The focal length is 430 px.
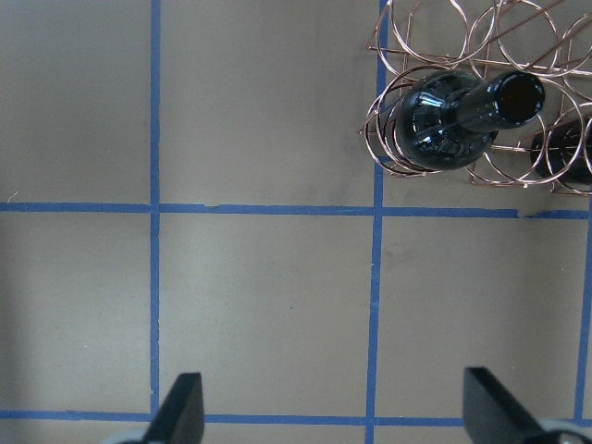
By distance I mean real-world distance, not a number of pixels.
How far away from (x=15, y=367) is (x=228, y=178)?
1.070 feet

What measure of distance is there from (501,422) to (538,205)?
16.21 inches

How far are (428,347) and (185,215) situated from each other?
1.012 feet

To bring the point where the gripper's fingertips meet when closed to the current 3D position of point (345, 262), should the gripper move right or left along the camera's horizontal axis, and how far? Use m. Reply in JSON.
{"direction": "right", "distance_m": 0.038}

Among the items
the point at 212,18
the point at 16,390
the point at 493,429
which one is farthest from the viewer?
the point at 16,390

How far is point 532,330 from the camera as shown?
47.8 centimetres

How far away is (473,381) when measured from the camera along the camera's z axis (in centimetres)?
13.8

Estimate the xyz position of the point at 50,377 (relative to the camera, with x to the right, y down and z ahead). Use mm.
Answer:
(-286, 181, 483)

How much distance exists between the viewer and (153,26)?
17.90 inches

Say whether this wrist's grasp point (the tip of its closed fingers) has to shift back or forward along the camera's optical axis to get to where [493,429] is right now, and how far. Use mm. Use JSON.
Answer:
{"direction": "back", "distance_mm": 37}

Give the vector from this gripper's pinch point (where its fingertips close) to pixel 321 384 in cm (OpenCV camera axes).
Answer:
(1.2, 12.7, 32.4)

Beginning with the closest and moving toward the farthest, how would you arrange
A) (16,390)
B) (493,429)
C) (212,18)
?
(493,429)
(212,18)
(16,390)

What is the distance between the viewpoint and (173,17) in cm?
45.4

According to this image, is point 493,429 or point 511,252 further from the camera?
point 511,252

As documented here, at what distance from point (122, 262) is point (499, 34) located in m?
0.47

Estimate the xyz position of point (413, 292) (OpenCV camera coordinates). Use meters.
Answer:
(0.124, 0.082, 0.475)

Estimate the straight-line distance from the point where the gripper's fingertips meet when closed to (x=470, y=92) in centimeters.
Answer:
18.1

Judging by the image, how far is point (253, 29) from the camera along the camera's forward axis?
455 mm

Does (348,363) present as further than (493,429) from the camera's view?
Yes

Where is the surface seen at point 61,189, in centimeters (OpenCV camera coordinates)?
(-26.3, -3.3, 46.8)

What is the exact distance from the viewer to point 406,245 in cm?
47.2

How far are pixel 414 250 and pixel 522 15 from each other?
275 mm

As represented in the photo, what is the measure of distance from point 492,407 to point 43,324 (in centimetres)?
50.0

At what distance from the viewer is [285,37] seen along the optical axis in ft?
1.50

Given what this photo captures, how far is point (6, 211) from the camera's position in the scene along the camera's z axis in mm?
470

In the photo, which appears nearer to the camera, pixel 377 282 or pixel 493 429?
pixel 493 429

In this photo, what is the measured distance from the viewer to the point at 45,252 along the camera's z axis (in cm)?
47.3
